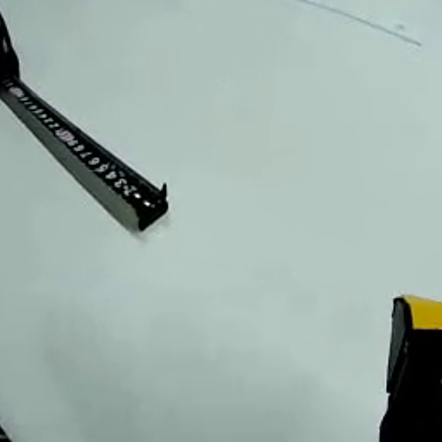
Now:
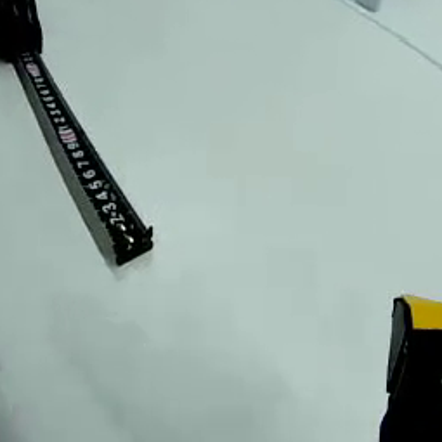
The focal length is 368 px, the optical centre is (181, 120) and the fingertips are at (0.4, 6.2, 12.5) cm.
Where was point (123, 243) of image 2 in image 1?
[143, 208]
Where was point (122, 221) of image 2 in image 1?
[135, 190]
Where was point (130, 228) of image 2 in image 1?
[145, 195]
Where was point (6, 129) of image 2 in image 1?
[0, 146]
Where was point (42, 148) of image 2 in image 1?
[41, 153]
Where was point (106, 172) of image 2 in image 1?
[110, 155]
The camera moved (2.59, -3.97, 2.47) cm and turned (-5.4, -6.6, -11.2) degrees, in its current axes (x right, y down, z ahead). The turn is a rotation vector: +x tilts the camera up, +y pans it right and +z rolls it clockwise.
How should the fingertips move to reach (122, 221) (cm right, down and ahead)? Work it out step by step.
Match in image 1: (135, 190)
Lens distortion: small
Corrected for the turn = (135, 190) rotated by (5.4, 6.6, 11.2) degrees = (169, 148)
Shift in y = 148 - 221 = -73 px
Pixels from centre = 148 - 120 = 28 px
Depth = (focal length × move down - pixels from centre × move ahead) / shift = (368 × (-3.97) - 28 × 2.47) / (-73) = (-1460.96 - 69.16) / (-73) = -1530.12 / (-73) = 21.0 cm
Right of the camera ≈ -3.5 cm
Down from the camera ≈ 6.0 cm
From the fingertips = (right, down, depth) - fingertips = (-3.5, 6.0, 21.0) - (0.4, 6.2, 12.5) = (-3.9, -0.2, 8.5) cm
Between the fingers? no
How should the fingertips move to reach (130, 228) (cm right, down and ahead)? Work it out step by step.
Match in image 1: (145, 195)
Lens distortion: small
Corrected for the turn = (145, 195) rotated by (5.4, 6.6, 11.2) degrees = (177, 155)
Shift in y = 155 - 228 = -73 px
Pixels from centre = 155 - 120 = 35 px
Depth = (focal length × move down - pixels from centre × move ahead) / shift = (368 × (-3.97) - 35 × 2.47) / (-73) = (-1460.96 - 86.45) / (-73) = -1547.41 / (-73) = 21.2 cm
Right of the camera ≈ -3.0 cm
Down from the camera ≈ 6.5 cm
From the fingertips = (right, down, depth) - fingertips = (-3.0, 6.5, 21.2) - (0.4, 6.2, 12.5) = (-3.4, 0.3, 8.7) cm
Between the fingers? no
